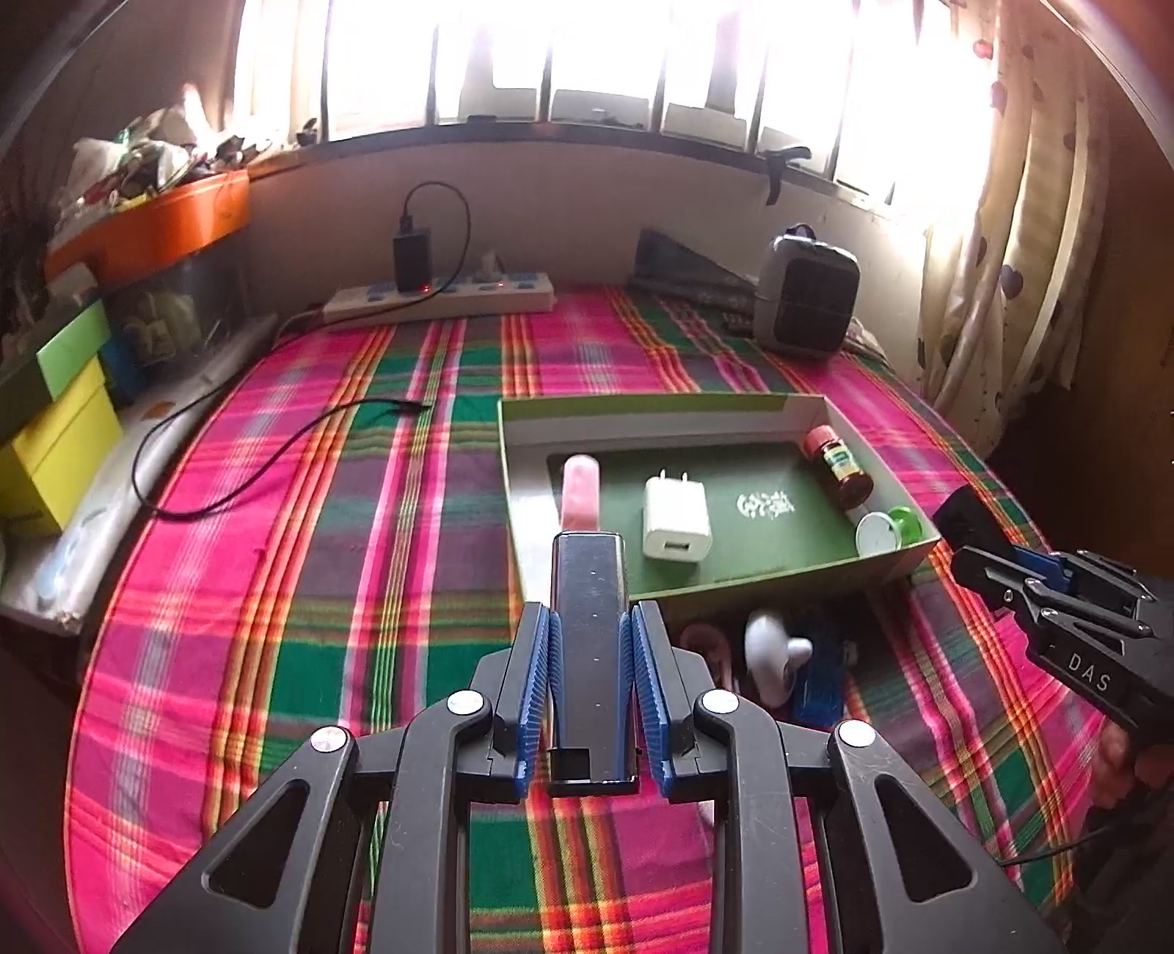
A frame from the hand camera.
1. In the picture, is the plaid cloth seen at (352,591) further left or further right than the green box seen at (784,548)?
Left.
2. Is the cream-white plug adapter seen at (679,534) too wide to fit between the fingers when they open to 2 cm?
Yes.
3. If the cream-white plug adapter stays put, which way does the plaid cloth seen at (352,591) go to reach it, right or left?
Right.
